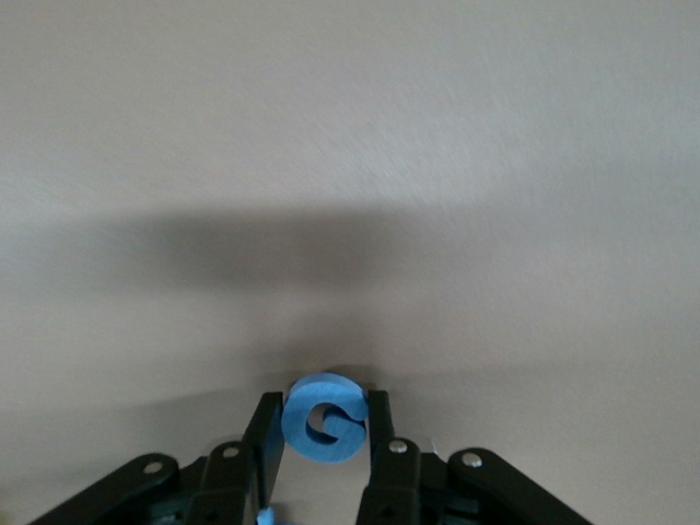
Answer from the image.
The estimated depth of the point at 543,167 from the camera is 15.0 cm.
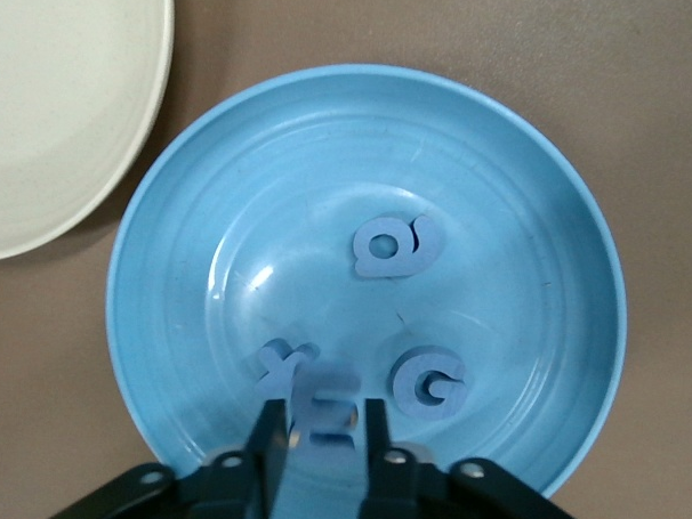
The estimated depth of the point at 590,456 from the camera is 19.5 cm.
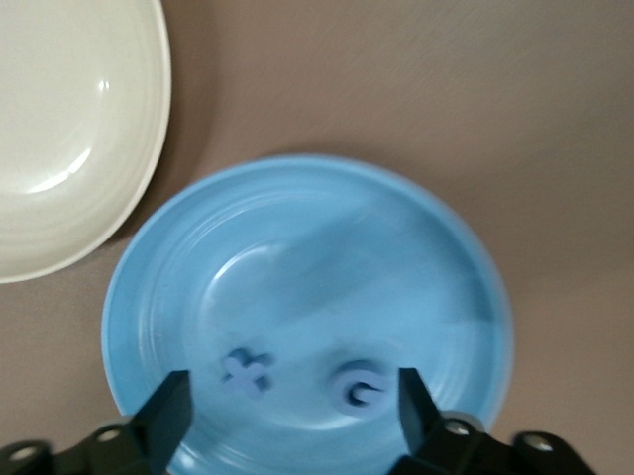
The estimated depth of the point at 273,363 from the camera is 21.6 cm.
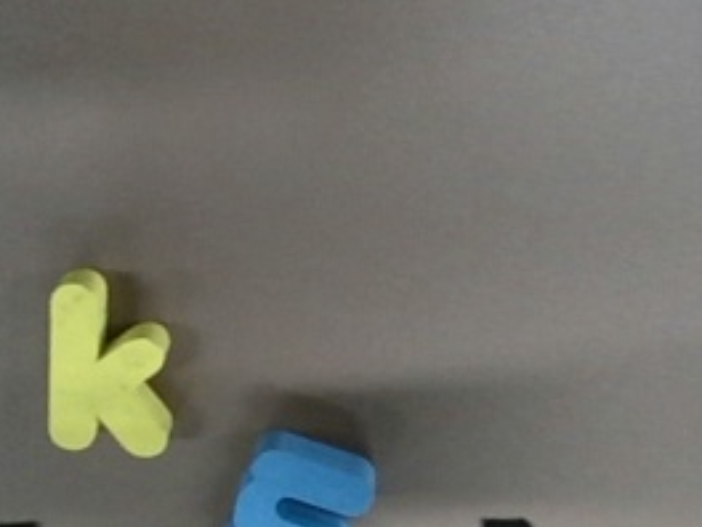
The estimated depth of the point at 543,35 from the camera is 17.4 cm.
